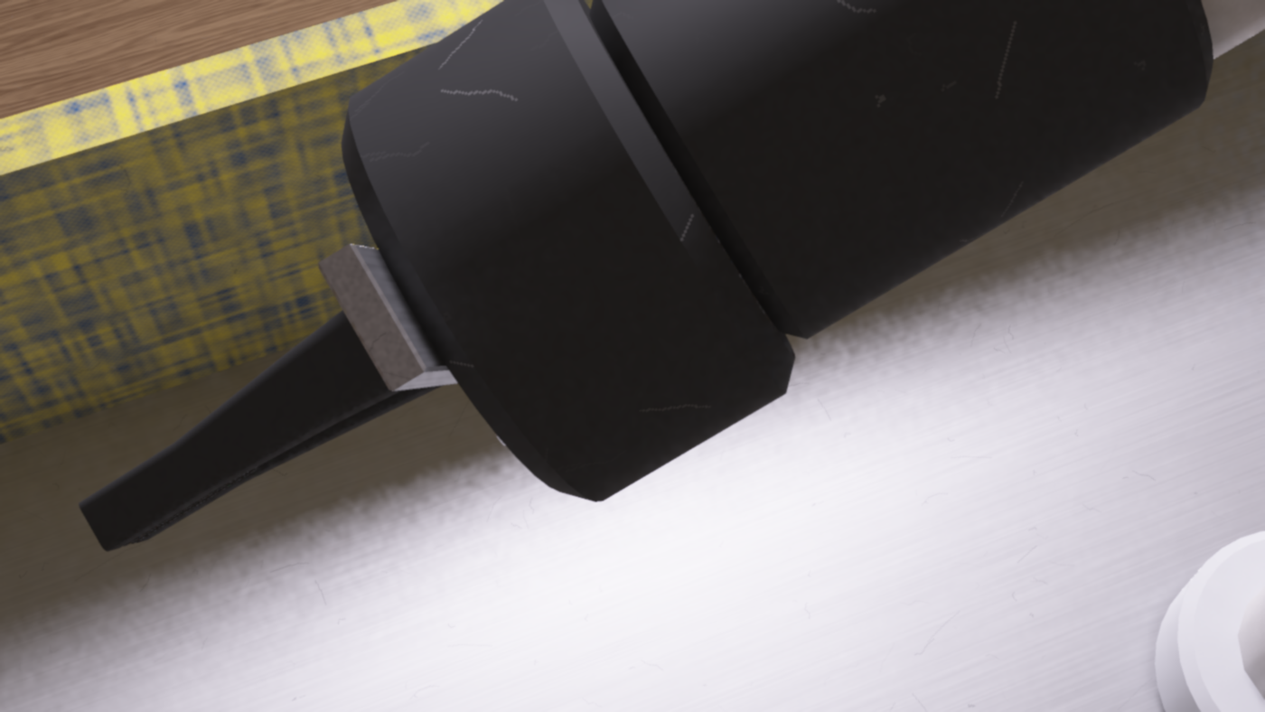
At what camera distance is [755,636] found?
626mm

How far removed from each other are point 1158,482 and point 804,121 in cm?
45.5

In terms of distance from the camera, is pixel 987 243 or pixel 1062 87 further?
pixel 987 243

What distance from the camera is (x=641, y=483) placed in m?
0.653

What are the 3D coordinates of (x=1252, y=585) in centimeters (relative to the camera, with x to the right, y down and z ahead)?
(21.2, 7.9, 60.2)

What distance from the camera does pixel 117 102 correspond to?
1.771 feet

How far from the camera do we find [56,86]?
5.262 feet

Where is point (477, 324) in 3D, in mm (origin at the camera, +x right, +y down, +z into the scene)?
(-22, -4, 245)

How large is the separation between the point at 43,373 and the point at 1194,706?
1.357ft

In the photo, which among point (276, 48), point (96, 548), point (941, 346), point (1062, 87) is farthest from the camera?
point (941, 346)

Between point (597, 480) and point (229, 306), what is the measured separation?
15.67 inches

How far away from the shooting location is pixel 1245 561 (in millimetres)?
606

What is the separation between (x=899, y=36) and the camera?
242 millimetres

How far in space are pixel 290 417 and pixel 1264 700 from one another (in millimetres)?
423

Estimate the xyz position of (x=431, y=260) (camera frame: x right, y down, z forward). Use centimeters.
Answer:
(-2.8, -1.3, 24.5)

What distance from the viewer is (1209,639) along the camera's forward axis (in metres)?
0.593

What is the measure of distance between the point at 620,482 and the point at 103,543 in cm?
8.4

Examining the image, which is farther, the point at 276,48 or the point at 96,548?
the point at 96,548

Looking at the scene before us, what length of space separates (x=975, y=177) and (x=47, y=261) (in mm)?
399

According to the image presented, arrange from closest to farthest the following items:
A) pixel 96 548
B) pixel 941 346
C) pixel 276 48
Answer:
pixel 276 48, pixel 96 548, pixel 941 346

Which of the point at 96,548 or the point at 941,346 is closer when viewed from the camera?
the point at 96,548

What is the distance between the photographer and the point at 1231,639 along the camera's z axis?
593mm

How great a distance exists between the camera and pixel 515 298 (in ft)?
0.800
